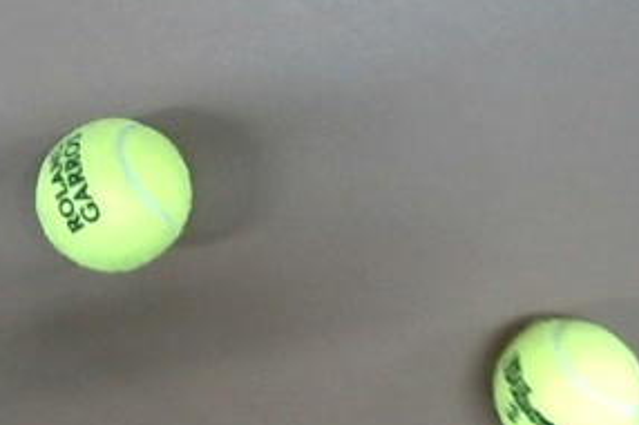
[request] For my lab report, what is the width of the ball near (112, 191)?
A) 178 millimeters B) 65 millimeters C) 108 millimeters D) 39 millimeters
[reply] B
